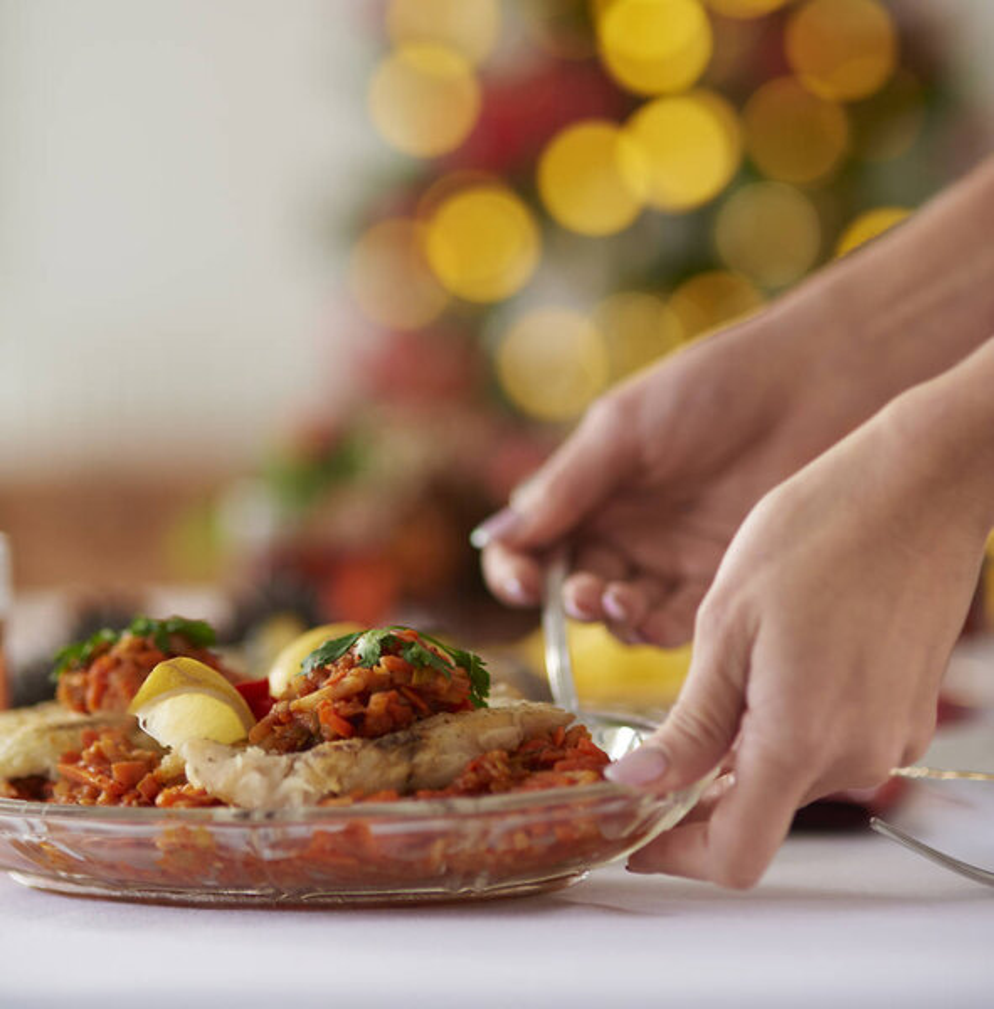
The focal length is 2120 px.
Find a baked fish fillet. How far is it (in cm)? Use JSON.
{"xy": [365, 759], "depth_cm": 62.7}
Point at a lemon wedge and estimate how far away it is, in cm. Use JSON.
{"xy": [190, 705], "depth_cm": 65.9}
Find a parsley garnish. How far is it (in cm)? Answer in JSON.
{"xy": [409, 653], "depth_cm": 65.8}
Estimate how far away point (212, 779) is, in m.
0.623
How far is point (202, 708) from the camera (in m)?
0.659
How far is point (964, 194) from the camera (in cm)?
96.0
